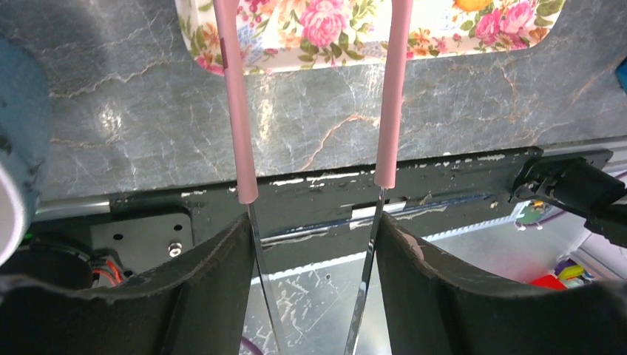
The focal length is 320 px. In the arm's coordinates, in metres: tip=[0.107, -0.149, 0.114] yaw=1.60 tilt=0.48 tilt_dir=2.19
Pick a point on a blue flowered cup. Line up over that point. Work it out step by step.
Blue flowered cup: at (24, 101)
Where the gripper would land: (254, 123)
Gap right in the image ~ -0.097 m
Gap up in the image ~ 0.057 m
Image right, in the arm's axes = (cos(yaw), sin(yaw)) = (cos(1.60), sin(1.60)) = (-0.029, 1.000)
Image up, in the arm's axes = (-sin(yaw), cos(yaw)) = (-1.000, -0.029)
Move = gap right * image right + gap up * image up = -0.097 * (-0.029, 1.000) + 0.057 * (-1.000, -0.029) = (-0.054, -0.099) m
New position = tip + move = (0.107, -0.149) + (-0.054, -0.099) = (0.053, -0.248) m
Length of the move = sqrt((-0.054)**2 + (-0.099)**2) = 0.113 m
Already lined up (within 0.02 m)? 0.113 >= 0.02, so no
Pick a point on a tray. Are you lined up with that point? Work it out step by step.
Tray: at (299, 35)
Where the gripper would land: (254, 123)
Gap right in the image ~ 0.034 m
Gap up in the image ~ 0.058 m
Image right, in the arm's axes = (cos(yaw), sin(yaw)) = (cos(1.60), sin(1.60)) = (-0.029, 1.000)
Image up, in the arm's axes = (-sin(yaw), cos(yaw)) = (-1.000, -0.029)
Move = gap right * image right + gap up * image up = 0.034 * (-0.029, 1.000) + 0.058 * (-1.000, -0.029) = (-0.059, 0.032) m
New position = tip + move = (0.107, -0.149) + (-0.059, 0.032) = (0.048, -0.117) m
Length of the move = sqrt((-0.059)**2 + 0.032**2) = 0.067 m
Lined up (within 0.02 m)? 0.067 >= 0.02, so no
